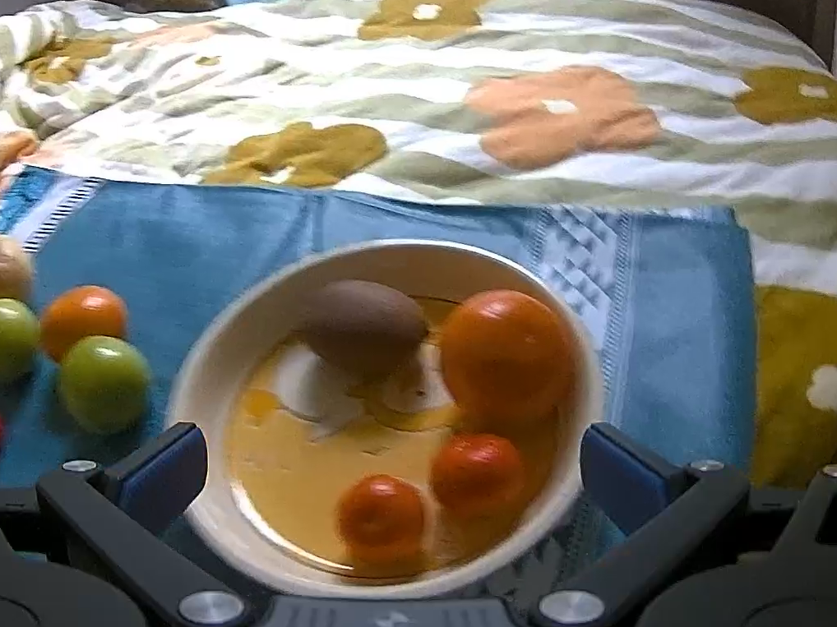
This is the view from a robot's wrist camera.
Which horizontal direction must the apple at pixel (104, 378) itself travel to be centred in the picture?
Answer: right
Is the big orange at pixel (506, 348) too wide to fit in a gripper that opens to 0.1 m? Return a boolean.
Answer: false
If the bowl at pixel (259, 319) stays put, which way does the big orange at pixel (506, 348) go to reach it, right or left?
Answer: left
